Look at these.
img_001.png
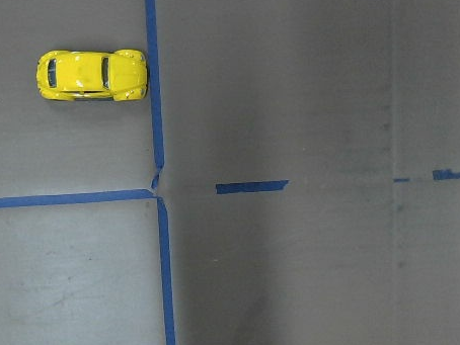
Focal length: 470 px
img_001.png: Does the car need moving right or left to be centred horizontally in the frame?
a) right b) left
a
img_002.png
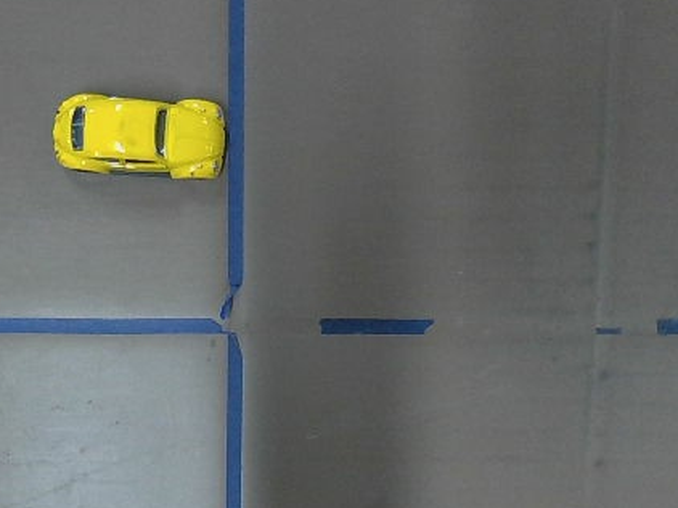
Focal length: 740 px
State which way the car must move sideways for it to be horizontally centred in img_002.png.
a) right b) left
a
